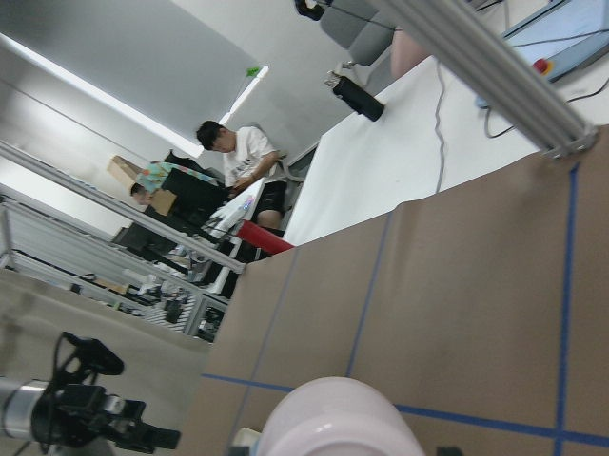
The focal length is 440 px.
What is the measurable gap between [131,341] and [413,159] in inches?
58.73

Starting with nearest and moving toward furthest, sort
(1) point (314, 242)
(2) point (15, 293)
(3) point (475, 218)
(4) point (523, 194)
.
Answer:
(4) point (523, 194) < (3) point (475, 218) < (1) point (314, 242) < (2) point (15, 293)

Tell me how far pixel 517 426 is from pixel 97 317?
1.819 metres

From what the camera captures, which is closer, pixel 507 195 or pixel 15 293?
pixel 507 195

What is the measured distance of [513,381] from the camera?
0.522 meters

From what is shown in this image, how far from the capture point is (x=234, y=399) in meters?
1.034

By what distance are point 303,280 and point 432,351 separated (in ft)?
1.501

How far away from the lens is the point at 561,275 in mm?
539

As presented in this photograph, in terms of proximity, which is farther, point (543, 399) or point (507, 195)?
point (507, 195)

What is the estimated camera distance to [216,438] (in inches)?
39.81

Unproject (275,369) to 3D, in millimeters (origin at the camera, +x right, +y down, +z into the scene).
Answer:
(-66, 311, 958)

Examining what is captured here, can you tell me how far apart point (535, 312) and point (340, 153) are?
3.461 feet

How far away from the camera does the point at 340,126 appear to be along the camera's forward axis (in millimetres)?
1638

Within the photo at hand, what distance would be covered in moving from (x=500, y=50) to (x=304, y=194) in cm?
111.0

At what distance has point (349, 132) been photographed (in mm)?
1541

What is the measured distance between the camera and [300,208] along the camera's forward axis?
5.115 ft

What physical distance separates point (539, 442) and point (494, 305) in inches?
7.03

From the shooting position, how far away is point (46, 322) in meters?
1.783

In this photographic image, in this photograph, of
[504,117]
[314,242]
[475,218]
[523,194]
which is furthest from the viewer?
[314,242]

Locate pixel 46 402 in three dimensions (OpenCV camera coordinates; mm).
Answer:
(-343, 233, 579)

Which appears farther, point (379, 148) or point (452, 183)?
point (379, 148)

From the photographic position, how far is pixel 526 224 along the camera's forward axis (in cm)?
61.7

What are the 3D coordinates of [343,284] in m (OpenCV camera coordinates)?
(0.077, 0.120, 0.909)
